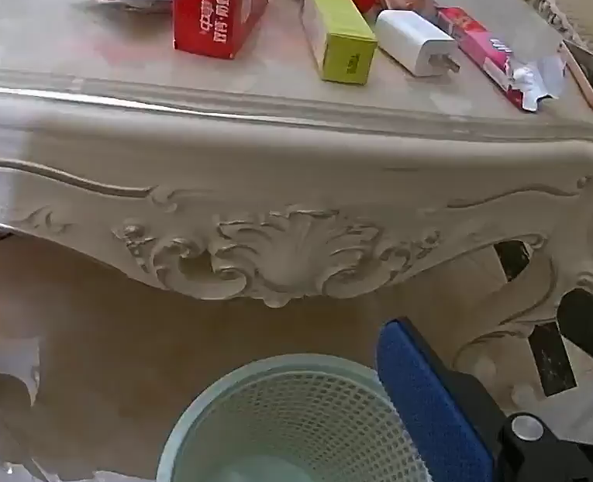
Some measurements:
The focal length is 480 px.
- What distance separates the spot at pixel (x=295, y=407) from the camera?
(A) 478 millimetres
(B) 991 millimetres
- (A) 478 millimetres
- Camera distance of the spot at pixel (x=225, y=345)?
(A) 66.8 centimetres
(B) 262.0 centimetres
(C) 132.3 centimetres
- (A) 66.8 centimetres
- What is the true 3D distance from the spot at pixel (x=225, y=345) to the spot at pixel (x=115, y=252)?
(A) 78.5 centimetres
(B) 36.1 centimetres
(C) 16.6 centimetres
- (B) 36.1 centimetres
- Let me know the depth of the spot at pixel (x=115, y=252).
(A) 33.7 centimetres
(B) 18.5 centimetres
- (A) 33.7 centimetres
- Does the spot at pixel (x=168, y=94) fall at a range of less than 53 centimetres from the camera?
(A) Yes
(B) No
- (A) Yes
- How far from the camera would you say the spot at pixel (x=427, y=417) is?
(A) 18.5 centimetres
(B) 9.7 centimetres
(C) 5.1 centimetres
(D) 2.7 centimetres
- (B) 9.7 centimetres
